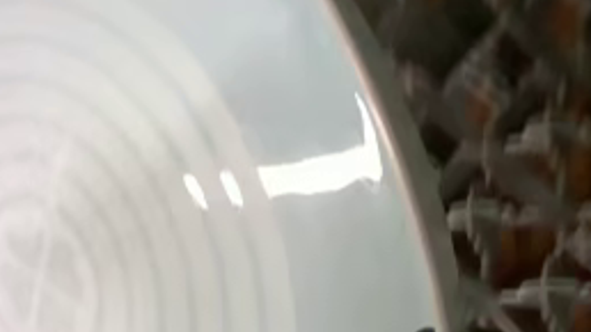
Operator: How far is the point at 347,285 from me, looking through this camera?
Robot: 129 millimeters
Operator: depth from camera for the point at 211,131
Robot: 145 millimeters
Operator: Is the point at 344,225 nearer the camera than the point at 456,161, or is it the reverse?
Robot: the point at 344,225
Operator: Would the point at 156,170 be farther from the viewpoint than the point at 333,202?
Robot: yes
